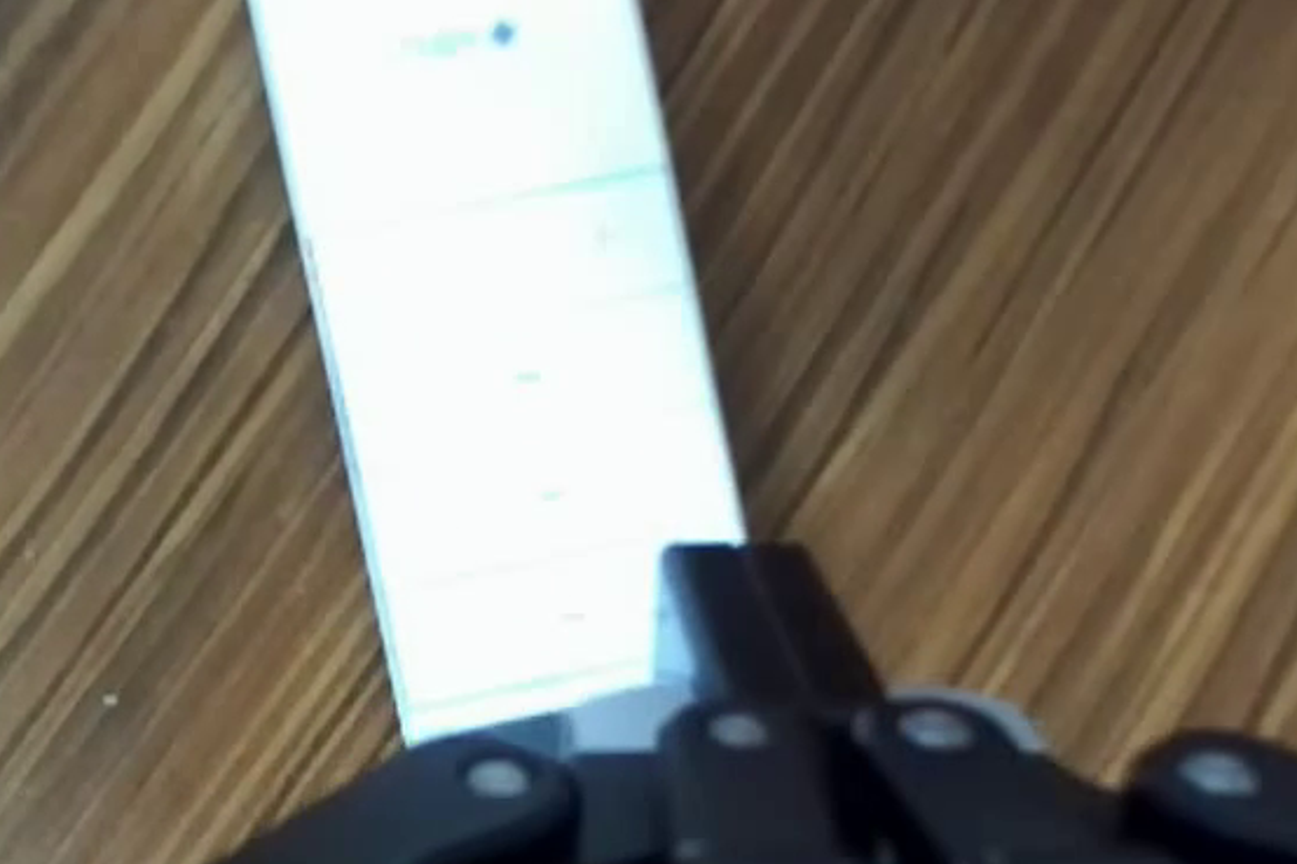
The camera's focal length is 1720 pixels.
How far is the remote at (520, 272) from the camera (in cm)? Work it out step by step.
True size ≈ 4.4 cm
Opposite edges: (314, 316), (685, 238)
Apparent size = √((685 - 314)² + (316 - 238)²) = 379 px
Distance from the camera = focal length · true size / apparent size = 1720 · 4.4 / 379 = 20.0 cm
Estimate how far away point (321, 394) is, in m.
0.214
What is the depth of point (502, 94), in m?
0.200
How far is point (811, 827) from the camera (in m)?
0.112
